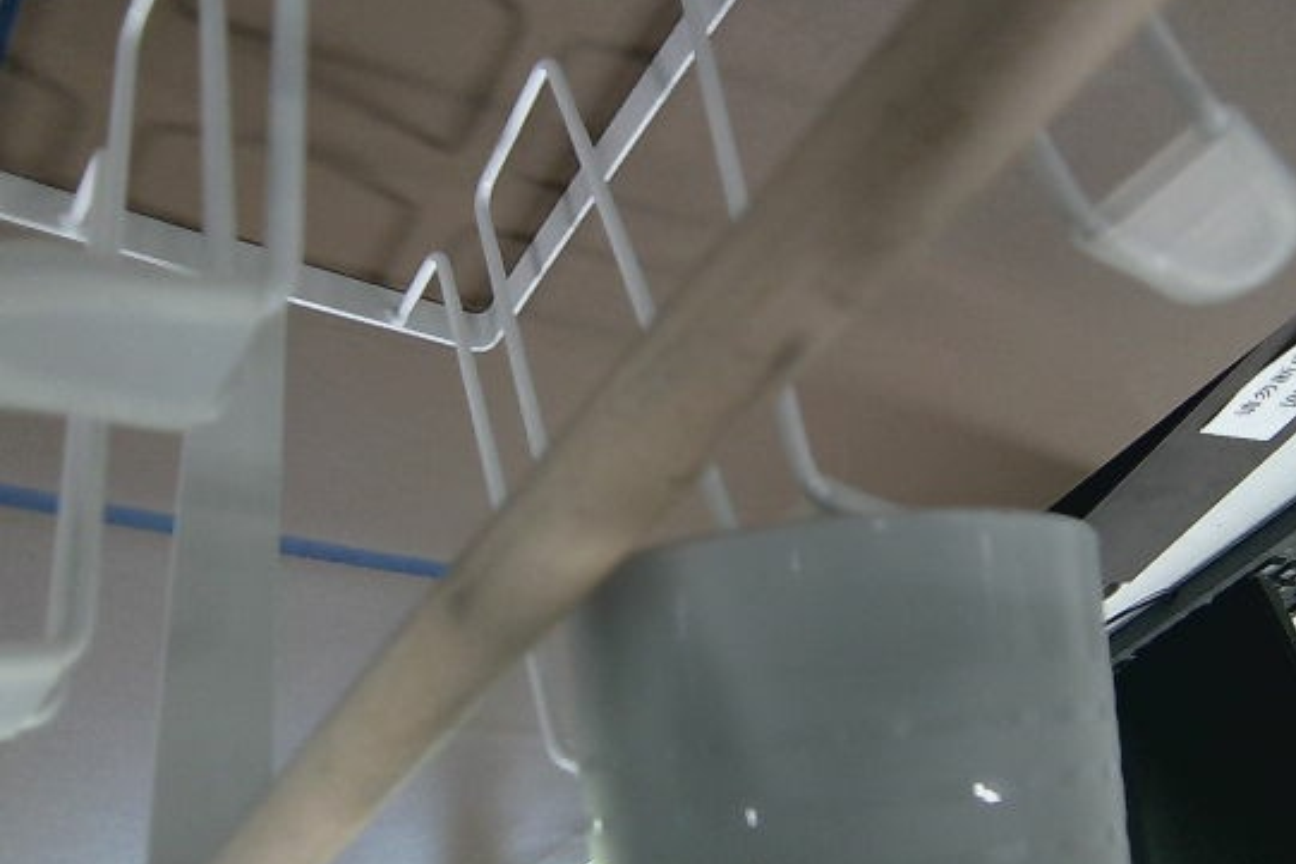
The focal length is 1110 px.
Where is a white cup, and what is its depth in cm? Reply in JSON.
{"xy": [849, 728], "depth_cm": 10.8}
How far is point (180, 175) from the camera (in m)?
0.262
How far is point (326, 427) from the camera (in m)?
0.340
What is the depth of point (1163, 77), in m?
0.312
